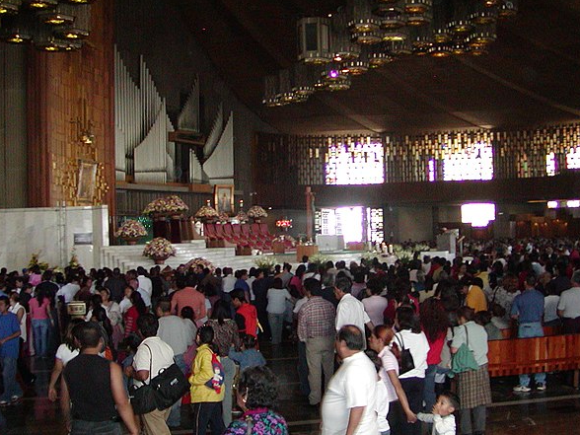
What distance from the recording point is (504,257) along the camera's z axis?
18316 millimetres

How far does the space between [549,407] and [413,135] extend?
24.4m

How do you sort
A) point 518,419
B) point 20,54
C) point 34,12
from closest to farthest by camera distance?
point 518,419
point 34,12
point 20,54

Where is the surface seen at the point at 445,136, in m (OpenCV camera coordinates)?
(5.32, -2.77, 32.56)

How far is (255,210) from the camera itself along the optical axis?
26880 mm

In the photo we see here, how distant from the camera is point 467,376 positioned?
7524 mm

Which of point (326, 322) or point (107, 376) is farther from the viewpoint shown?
point (326, 322)

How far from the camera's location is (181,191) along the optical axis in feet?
88.0

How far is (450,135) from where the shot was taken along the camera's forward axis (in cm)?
3246

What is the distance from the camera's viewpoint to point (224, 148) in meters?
29.6

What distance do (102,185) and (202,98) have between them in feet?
27.5

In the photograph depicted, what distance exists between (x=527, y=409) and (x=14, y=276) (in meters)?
7.09

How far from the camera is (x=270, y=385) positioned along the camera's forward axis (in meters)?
4.59

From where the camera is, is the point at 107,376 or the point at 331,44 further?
the point at 331,44

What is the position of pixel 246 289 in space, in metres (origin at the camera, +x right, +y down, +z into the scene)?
(-0.58, 0.95, 12.60)

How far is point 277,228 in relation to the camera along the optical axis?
31.9 m

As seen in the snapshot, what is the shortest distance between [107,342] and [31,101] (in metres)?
13.3

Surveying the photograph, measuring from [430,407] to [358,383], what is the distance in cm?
290

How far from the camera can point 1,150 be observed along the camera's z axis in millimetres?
19272

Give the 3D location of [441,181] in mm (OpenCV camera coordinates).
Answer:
(5086, -1192, 31947)

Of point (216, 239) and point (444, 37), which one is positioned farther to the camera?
point (216, 239)

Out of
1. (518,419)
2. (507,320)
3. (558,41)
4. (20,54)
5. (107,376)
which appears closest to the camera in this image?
(107,376)

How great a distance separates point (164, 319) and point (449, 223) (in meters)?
27.2
